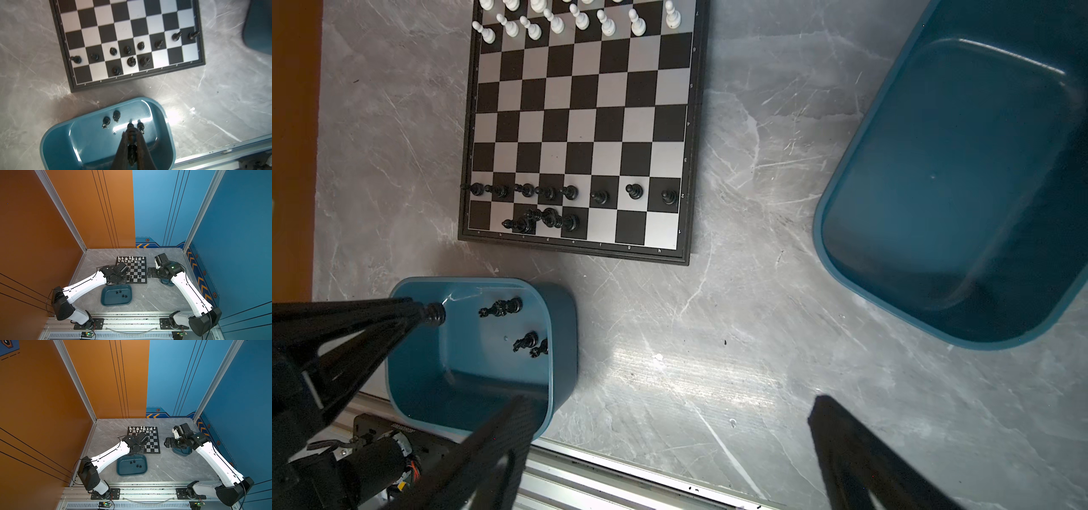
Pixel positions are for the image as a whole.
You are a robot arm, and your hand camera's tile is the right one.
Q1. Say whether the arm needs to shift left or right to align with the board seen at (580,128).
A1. left

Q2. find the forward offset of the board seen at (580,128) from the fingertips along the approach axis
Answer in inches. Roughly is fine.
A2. 12

